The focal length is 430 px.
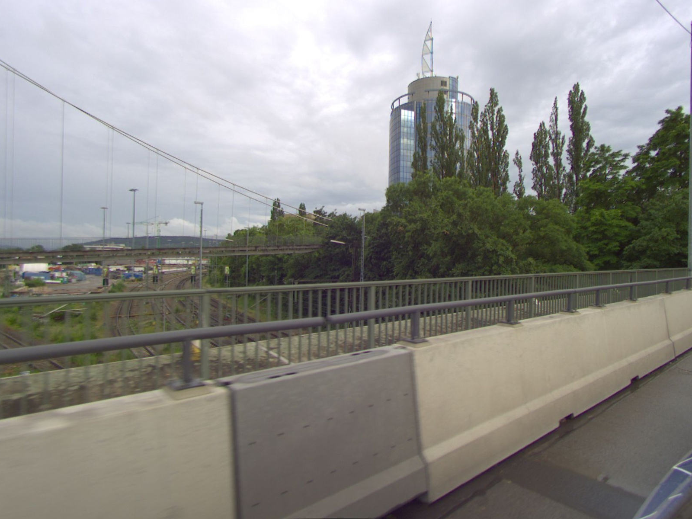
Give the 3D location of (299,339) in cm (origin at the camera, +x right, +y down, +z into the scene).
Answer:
(-526, 879, 4921)

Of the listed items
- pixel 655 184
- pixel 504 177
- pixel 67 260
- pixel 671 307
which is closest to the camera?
pixel 671 307

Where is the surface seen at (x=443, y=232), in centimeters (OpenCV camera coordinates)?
(739, -196, 3260)

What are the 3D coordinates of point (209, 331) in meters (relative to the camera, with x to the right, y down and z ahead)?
(-16.92, 8.51, 53.01)

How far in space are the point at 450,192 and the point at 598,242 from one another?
14.9 metres

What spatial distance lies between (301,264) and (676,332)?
53.8 metres

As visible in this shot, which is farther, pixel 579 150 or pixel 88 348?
pixel 579 150

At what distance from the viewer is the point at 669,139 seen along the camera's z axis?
47625 mm

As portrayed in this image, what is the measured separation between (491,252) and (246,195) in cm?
3326

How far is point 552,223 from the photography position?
1231 inches

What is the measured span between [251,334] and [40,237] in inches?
937

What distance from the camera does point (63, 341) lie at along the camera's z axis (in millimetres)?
45419

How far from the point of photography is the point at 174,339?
48.0 metres

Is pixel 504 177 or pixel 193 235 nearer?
pixel 193 235

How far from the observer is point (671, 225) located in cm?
3640

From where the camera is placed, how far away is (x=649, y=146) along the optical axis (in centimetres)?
4974

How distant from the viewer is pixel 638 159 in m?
49.9

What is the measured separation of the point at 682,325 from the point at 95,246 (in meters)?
44.3

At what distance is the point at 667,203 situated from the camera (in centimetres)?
3678

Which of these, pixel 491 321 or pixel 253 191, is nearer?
pixel 491 321

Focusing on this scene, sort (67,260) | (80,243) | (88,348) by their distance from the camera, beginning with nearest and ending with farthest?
(67,260), (88,348), (80,243)

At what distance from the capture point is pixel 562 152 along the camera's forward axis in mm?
76094

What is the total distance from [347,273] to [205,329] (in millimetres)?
19745
